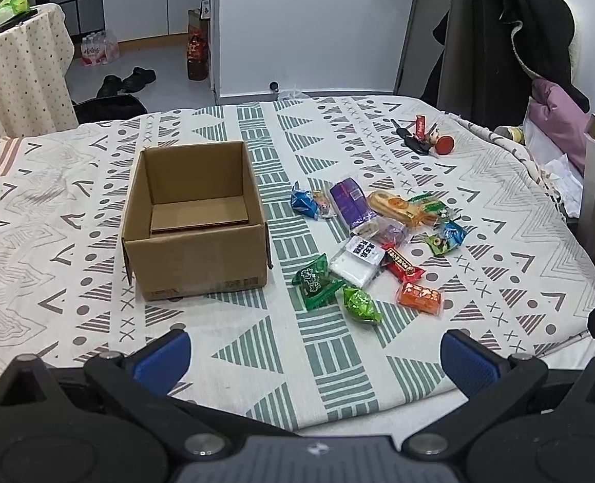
<question>What depth would a depth sensor at the camera report for pixel x=450, y=307, in cm?</question>
<answer>46.3</answer>
<question>Identify whichever of pixel x=471, y=36 and pixel x=47, y=377 lies farther from the camera.</question>
<answer>pixel x=471, y=36</answer>
<question>What is the distance between the camera and pixel x=563, y=84, in cm?</question>
<answer>76.8</answer>
<question>Which is closer to where the photo was taken from, pixel x=199, y=44 or pixel x=492, y=10?</question>
<answer>pixel x=492, y=10</answer>
<question>What's the depth of pixel x=313, y=453 in this frame, in cm?</question>
<answer>5.8</answer>
